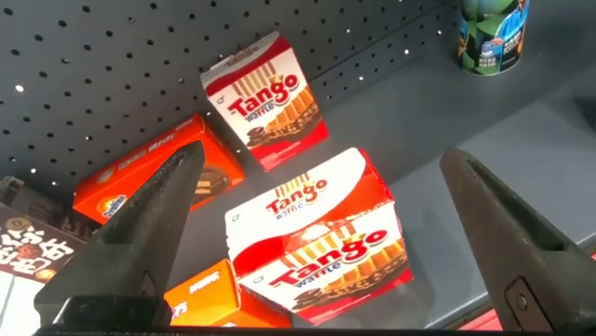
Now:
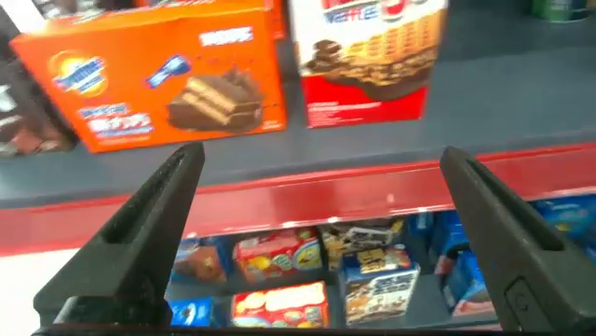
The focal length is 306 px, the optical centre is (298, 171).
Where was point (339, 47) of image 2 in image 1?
[318, 291]
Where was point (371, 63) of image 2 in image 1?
[353, 283]
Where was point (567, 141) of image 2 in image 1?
hidden
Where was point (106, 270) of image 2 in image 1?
on the gripper
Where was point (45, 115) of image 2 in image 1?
out of view
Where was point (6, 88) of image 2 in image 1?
out of view
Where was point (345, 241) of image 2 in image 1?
hidden
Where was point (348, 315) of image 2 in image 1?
out of view
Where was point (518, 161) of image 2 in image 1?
hidden
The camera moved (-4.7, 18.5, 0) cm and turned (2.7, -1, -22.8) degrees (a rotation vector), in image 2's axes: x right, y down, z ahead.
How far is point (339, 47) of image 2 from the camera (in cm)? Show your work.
Match in image 1: (318, 291)
Lens distortion: small
Corrected for the turn = (318, 291) rotated by (-2.7, 1, 22.8) degrees = (272, 307)
Disparity in y = 307 - 47 = 260 px
Pixels from centre = 307 - 171 = 136 px
Depth = (focal length * move down - pixels from centre * move ahead) / disparity = (306 * 18.5 - 136 * 0) / 260 = (5661 - 0) / 260 = 5661 / 260 = 21.8 cm
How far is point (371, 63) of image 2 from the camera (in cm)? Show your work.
Match in image 1: (353, 283)
Lens distortion: small
Corrected for the turn = (353, 283) rotated by (-2.7, 1, 22.8) degrees = (308, 314)
Disparity in y = 314 - 63 = 251 px
Pixels from centre = 314 - 171 = 143 px
Depth = (focal length * move down - pixels from centre * move ahead) / disparity = (306 * 18.5 - 143 * 0) / 251 = (5661 - 0) / 251 = 5661 / 251 = 22.6 cm
